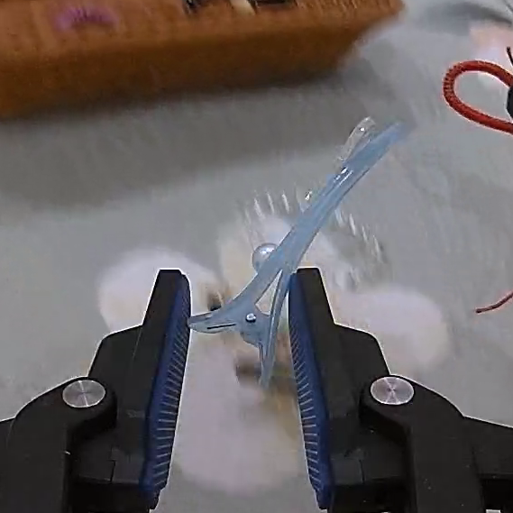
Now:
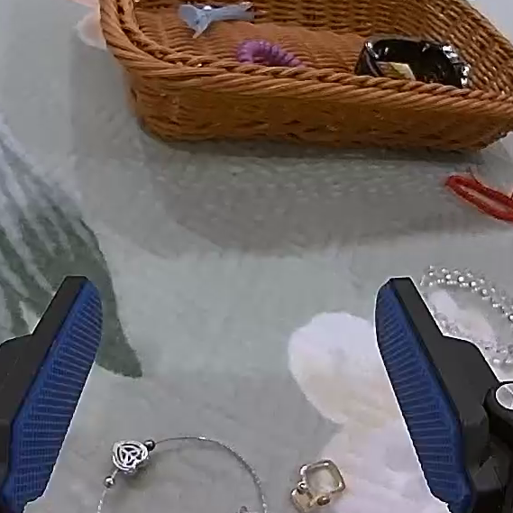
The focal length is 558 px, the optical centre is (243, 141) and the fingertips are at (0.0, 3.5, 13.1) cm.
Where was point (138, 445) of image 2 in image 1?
out of view
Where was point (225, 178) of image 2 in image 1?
[50, 142]
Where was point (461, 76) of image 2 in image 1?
out of view
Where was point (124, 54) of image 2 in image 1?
out of view
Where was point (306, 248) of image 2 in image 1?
[123, 193]
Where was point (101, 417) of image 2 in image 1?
out of view
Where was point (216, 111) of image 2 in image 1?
[28, 85]
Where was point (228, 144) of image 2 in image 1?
[56, 110]
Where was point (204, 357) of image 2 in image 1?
[19, 308]
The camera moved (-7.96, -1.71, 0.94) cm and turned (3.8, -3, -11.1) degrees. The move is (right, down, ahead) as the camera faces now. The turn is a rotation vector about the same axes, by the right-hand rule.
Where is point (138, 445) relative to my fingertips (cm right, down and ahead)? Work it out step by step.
In image 1: out of view, so can't triangulate
Depth by eye: about 16.1 cm
Right of the camera: about -3.4 cm
Down from the camera: about 9.9 cm
From the fingertips = (right, down, depth) - fingertips = (-3.4, 9.9, 16.1) - (0.0, 3.5, 13.1) = (-3.4, 6.4, 3.0) cm
Between the fingers? no
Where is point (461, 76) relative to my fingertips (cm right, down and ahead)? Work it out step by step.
In image 1: out of view, so can't triangulate
Depth by eye: about 33.9 cm
Right of the camera: about 14.1 cm
Down from the camera: about -4.2 cm
From the fingertips = (right, down, depth) - fingertips = (14.1, -4.2, 33.9) - (0.0, 3.5, 13.1) = (14.1, -7.7, 20.8) cm
Between the fingers? no
